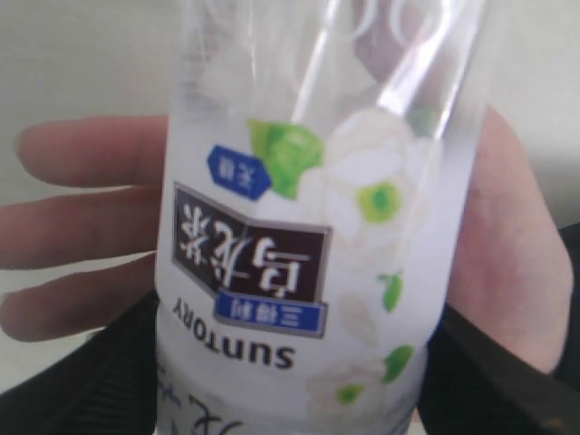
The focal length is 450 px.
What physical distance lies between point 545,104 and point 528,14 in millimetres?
48

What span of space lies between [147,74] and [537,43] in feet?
0.638

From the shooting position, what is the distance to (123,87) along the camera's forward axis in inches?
8.32

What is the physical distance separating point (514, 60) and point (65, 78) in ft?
0.720

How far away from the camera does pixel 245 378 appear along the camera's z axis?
0.219 ft

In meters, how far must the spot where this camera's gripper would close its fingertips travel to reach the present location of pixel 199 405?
0.053

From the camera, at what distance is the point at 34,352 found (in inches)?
9.85

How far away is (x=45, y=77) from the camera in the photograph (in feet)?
0.678

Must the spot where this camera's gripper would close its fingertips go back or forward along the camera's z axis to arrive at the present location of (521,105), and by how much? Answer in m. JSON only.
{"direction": "forward", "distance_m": 0.118}

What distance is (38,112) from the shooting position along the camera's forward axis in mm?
211

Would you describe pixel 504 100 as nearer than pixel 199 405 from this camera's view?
No

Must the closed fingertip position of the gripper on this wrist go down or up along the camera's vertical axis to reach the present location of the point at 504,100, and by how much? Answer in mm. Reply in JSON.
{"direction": "up", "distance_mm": 85}

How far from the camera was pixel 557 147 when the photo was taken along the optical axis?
24.9 cm

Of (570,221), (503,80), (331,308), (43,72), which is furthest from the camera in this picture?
(570,221)

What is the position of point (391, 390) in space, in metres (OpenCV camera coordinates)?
(0.016, 0.030, 0.071)

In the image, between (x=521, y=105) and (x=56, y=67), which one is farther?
(x=521, y=105)

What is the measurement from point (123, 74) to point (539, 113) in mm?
214

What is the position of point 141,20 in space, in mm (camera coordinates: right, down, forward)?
(-66, -82, 203)

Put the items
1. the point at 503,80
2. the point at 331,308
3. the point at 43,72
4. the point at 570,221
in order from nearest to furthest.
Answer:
the point at 331,308, the point at 43,72, the point at 503,80, the point at 570,221

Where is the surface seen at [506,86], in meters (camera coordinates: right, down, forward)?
(0.113, -0.059, 0.234)

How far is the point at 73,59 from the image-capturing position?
20.5 centimetres

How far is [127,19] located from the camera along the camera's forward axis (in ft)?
0.665

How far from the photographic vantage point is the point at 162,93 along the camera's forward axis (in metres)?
0.214

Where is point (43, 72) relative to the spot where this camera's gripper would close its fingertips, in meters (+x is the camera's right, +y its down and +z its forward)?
(-0.111, -0.091, 0.085)

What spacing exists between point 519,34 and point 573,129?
0.205 ft

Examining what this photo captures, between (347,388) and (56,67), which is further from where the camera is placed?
(56,67)

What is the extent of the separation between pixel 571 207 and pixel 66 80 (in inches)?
11.00
